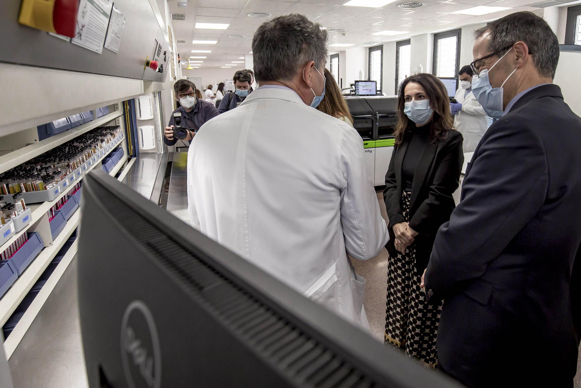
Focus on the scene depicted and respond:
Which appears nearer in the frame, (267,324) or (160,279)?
(267,324)

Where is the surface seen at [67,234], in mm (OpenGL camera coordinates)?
(-1131, -206, -1874)

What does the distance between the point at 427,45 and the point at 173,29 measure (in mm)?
7257

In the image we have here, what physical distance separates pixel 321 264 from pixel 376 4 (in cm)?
731

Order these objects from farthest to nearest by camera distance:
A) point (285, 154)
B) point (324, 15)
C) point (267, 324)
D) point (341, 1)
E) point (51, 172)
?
point (324, 15), point (341, 1), point (51, 172), point (285, 154), point (267, 324)

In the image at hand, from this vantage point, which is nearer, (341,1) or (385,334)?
(385,334)

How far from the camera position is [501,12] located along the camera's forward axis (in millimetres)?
8133

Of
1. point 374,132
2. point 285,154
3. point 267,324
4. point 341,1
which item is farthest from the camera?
point 341,1

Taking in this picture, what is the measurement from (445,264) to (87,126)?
238 centimetres

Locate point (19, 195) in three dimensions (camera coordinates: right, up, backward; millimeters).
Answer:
(-1083, -6, -1476)

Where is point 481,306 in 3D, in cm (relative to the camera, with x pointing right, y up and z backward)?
(57, -33, -110)

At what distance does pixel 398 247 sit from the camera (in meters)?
1.92

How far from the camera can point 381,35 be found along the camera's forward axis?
36.4 ft

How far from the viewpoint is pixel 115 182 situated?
18.6 inches

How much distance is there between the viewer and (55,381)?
3.55ft

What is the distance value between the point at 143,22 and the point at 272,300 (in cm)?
233

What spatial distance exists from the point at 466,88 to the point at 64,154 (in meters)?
4.41

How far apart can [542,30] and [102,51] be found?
1470 millimetres

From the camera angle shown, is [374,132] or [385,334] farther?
[374,132]

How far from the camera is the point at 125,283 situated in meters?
0.35

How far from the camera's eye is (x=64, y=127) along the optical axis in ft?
6.79

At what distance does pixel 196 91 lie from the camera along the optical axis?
197 inches

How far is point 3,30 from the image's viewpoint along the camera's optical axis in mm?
655
